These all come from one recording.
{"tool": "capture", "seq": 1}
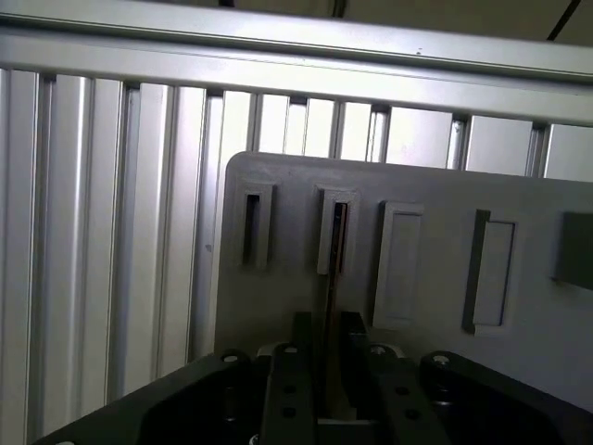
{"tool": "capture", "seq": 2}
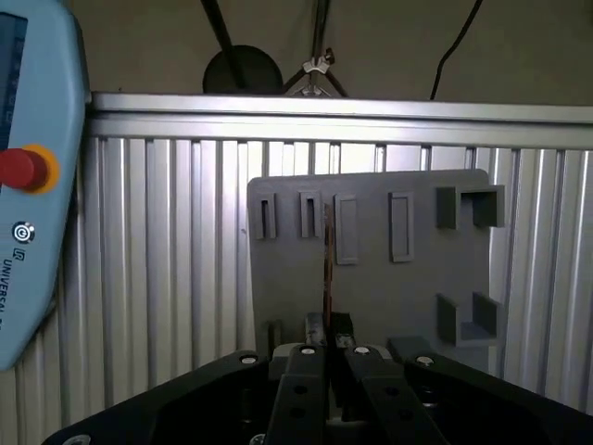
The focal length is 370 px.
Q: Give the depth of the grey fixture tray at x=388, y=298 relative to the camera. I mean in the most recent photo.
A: 31.7 cm
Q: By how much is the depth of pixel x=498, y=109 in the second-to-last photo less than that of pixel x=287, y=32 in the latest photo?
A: 97.1 cm
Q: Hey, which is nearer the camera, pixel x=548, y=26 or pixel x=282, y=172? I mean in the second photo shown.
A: pixel x=282, y=172
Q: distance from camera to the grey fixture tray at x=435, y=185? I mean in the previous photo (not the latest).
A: 16.8 cm
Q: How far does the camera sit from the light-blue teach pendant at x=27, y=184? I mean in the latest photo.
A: 25.6 cm
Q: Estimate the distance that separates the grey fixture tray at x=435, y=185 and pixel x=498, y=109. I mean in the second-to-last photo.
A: 5.0 cm
